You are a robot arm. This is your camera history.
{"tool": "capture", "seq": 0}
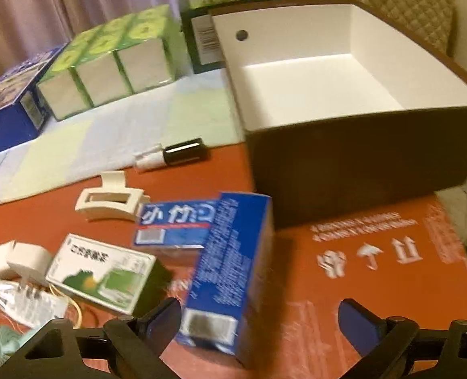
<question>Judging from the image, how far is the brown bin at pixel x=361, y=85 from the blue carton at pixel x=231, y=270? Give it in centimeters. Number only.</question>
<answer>37.5</answer>
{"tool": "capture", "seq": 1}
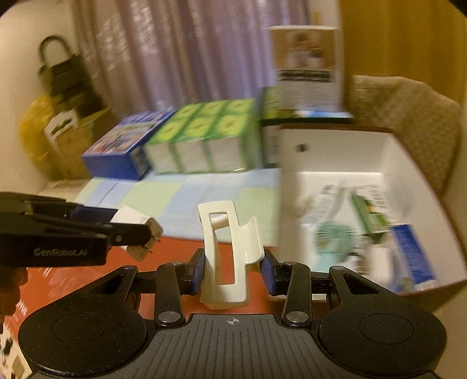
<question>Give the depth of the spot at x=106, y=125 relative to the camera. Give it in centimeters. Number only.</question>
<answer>111.2</answer>
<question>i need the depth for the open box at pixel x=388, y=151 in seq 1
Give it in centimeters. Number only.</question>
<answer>37.1</answer>
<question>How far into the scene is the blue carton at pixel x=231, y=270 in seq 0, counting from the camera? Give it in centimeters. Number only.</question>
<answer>19.6</answer>
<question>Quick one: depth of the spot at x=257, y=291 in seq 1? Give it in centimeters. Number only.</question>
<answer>28.7</answer>
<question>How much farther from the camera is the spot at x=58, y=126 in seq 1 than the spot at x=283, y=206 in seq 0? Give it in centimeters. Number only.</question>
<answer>85.7</answer>
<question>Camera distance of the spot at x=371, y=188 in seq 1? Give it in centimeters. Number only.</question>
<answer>35.0</answer>
